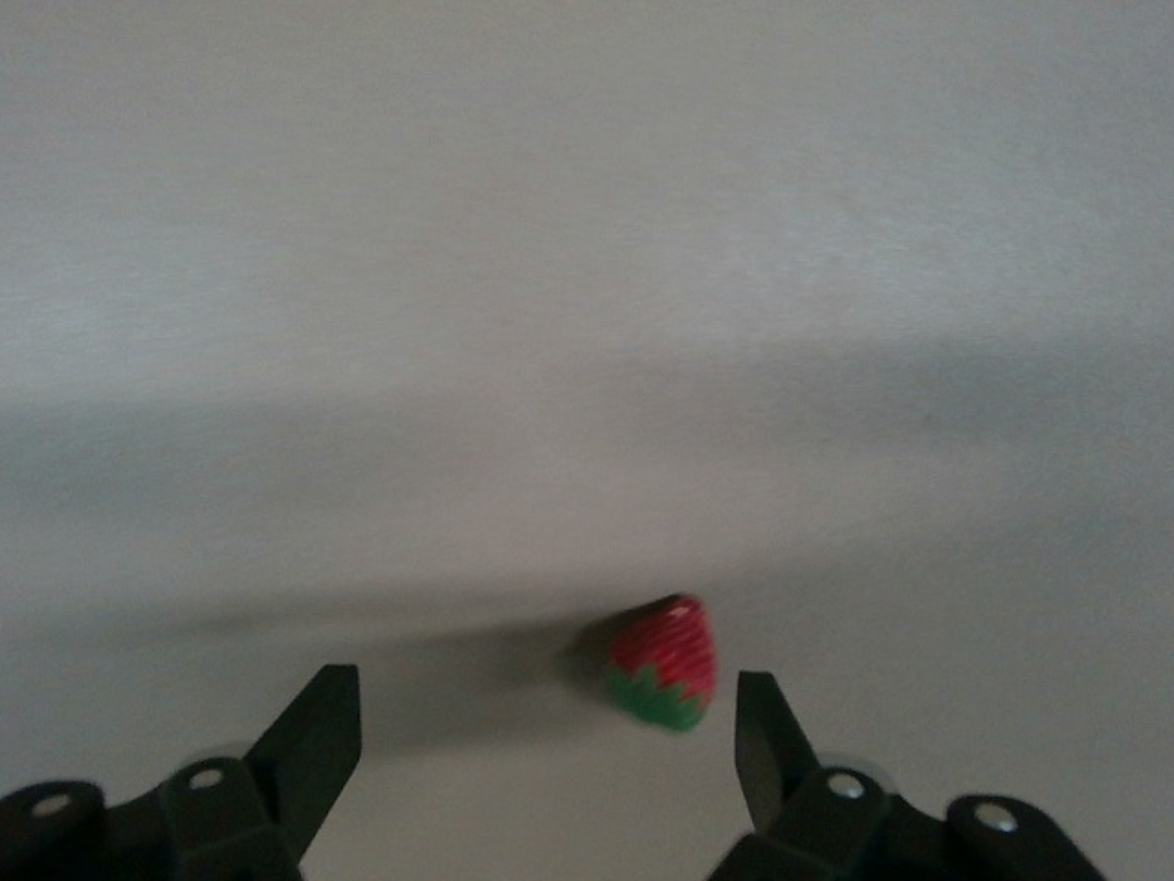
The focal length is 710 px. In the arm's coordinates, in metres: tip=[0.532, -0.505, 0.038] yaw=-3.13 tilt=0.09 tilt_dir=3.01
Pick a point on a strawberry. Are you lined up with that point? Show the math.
Strawberry: pixel (663, 665)
Where the gripper would land: (544, 646)
Offset right in the image ≈ 0.030 m
Offset up in the image ≈ 0.004 m
Image right, in the arm's axes = (cos(yaw), sin(yaw)) = (cos(-3.13), sin(-3.13)) = (-1.000, -0.012)
Image up, in the arm's axes = (-sin(yaw), cos(yaw)) = (0.012, -1.000)
Move = offset right × image right + offset up × image up = 0.030 × (-1.000, -0.012) + 0.004 × (0.012, -1.000) = (-0.030, -0.004) m
Goal = tip + move = (0.532, -0.505) + (-0.030, -0.004) = (0.502, -0.509) m
Distance to move = √((-0.030)² + (-0.004)²) = 0.030 m
Lined up (within 0.02 m)? 0.030 ≥ 0.02, so no
